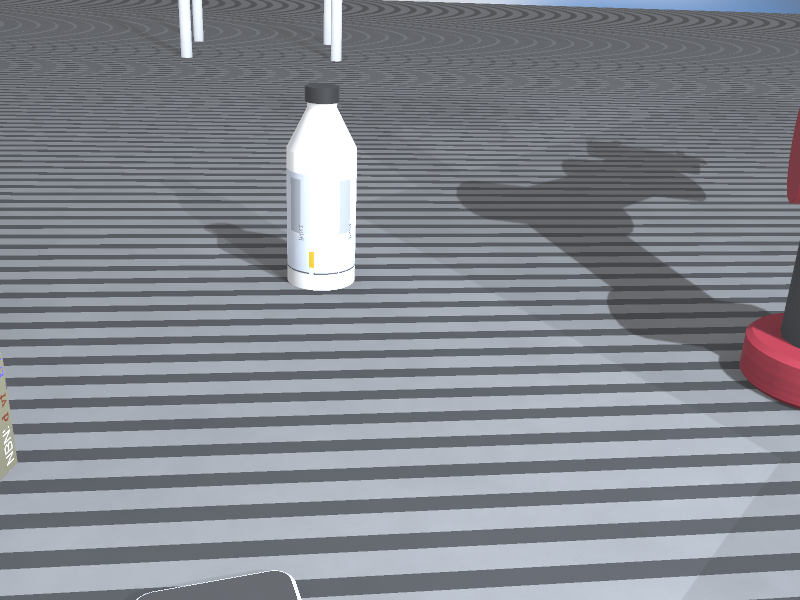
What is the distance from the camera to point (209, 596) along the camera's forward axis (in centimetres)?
41.2

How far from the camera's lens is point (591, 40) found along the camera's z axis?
309.7 cm

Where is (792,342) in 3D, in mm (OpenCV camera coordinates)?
(282, 31, 639)

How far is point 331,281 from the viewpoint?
0.797m

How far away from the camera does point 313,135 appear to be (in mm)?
754

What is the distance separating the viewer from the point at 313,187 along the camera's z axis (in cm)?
76.2

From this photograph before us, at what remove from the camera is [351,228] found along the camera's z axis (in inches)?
31.24

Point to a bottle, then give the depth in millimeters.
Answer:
[321,195], 764 millimeters

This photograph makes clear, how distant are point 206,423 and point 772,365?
0.394 meters

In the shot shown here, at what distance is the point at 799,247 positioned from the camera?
635 mm

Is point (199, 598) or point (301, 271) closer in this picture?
point (199, 598)

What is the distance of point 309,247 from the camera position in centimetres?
78.3

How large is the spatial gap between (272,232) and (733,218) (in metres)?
0.551

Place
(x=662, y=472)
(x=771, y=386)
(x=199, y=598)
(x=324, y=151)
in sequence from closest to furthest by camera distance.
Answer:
(x=199, y=598) → (x=662, y=472) → (x=771, y=386) → (x=324, y=151)

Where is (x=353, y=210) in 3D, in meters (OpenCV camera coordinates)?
(-0.041, -0.080, 0.791)

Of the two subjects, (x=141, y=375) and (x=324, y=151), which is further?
(x=324, y=151)

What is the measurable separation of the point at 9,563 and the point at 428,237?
0.594m

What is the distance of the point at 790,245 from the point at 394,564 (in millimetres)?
708
